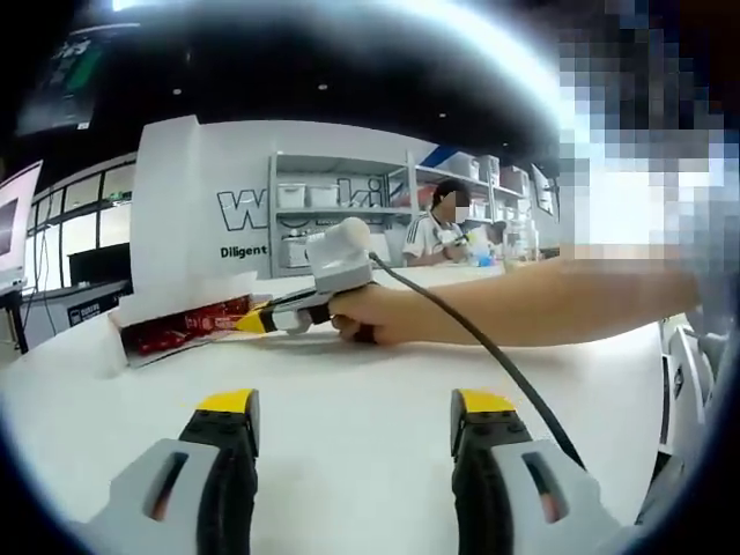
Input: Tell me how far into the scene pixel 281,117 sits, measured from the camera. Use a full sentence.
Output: From where the picture was taken, pixel 281,117 is about 232.4 centimetres away.
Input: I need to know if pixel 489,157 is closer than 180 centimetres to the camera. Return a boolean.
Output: false
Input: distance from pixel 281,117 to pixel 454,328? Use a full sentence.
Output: Pixel 281,117 and pixel 454,328 are 310.7 centimetres apart.
